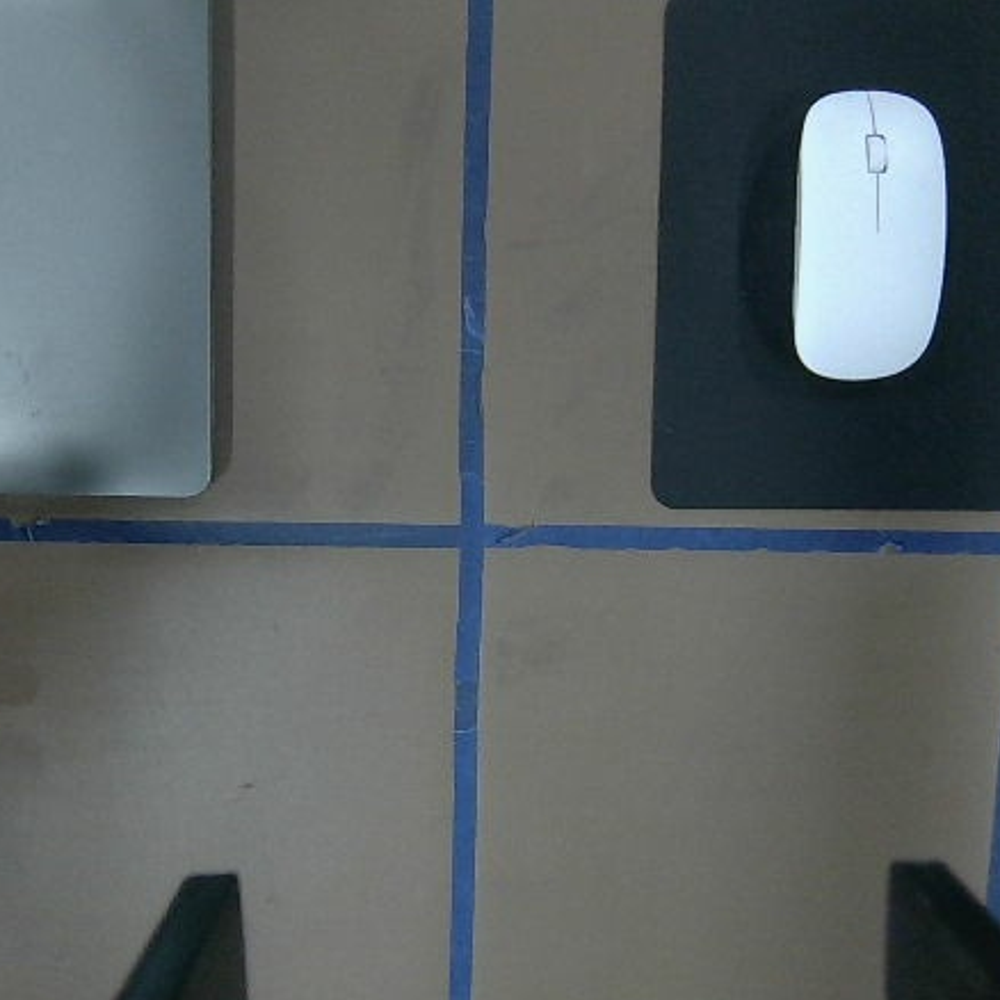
length (the white mouse at x=873, y=165) (centimeters)	11.0
the white mouse at x=873, y=165 - width (centimeters)	5.7
